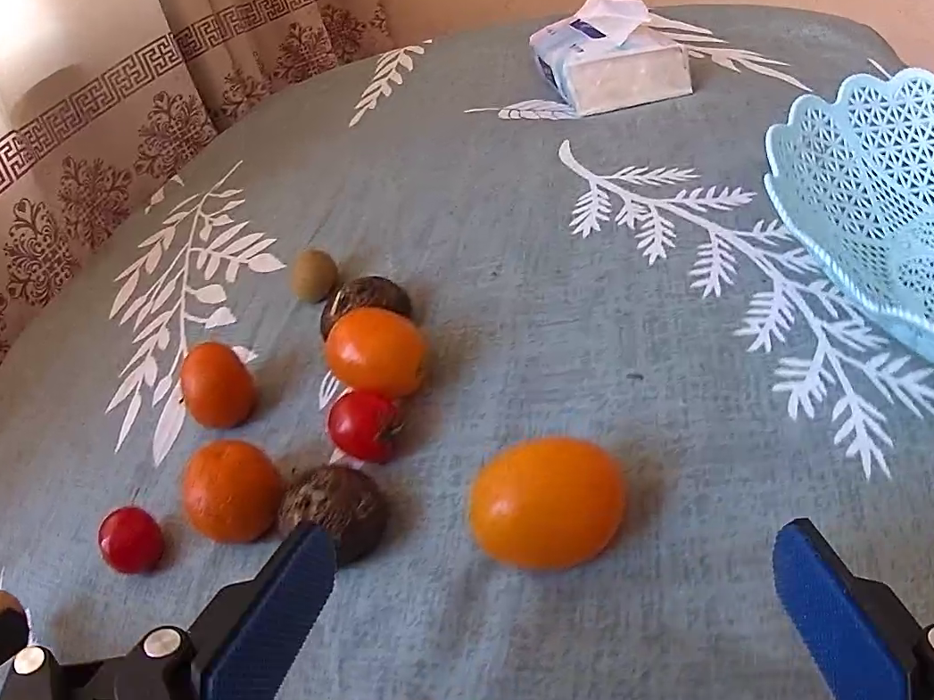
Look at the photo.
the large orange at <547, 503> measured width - 4.3 cm
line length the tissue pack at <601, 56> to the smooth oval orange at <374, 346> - 26.4 cm
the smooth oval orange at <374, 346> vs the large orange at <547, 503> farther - the smooth oval orange
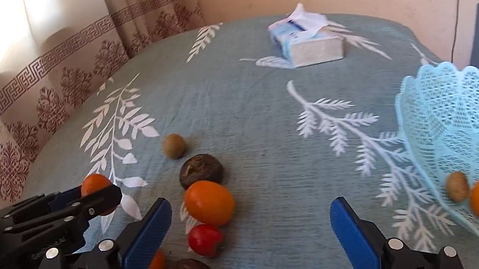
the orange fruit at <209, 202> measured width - 3.9 cm
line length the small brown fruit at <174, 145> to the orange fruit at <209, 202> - 9.7 cm
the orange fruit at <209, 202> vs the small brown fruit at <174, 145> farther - the small brown fruit
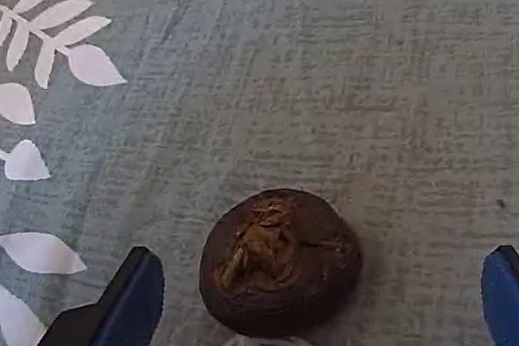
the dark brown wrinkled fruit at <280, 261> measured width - 4.1 cm
